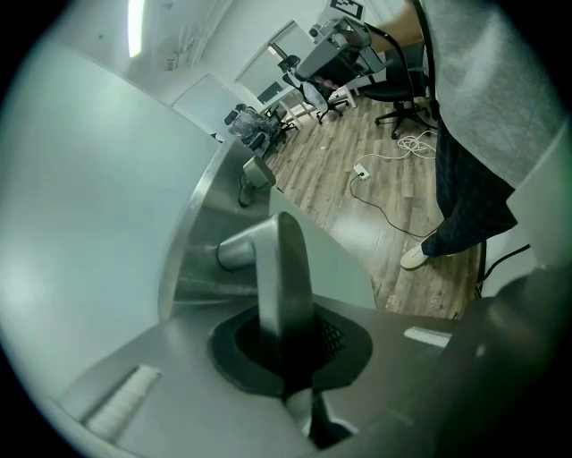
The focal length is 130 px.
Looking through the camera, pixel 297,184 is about 1.65 m away.
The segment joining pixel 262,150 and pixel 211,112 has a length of 1.44 m.
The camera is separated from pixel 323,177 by 1.41 m.
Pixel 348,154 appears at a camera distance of 1.30 m.
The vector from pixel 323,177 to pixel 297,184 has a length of 0.36 m.
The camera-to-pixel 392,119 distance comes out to 1.05 m.
